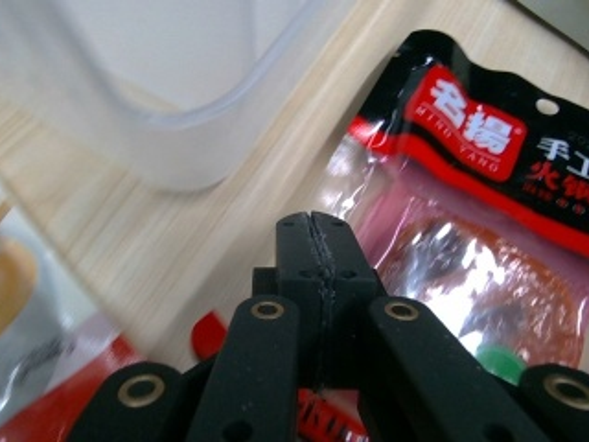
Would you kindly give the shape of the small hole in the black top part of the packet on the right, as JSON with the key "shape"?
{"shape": "round"}
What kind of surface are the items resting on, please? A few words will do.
A light wood-grain surface.
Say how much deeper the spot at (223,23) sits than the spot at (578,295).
4.3cm
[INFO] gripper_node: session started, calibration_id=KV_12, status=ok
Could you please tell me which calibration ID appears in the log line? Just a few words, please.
The calibration ID is KV_12.
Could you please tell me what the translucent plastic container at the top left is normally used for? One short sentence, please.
It is normally used for holding or storing things.
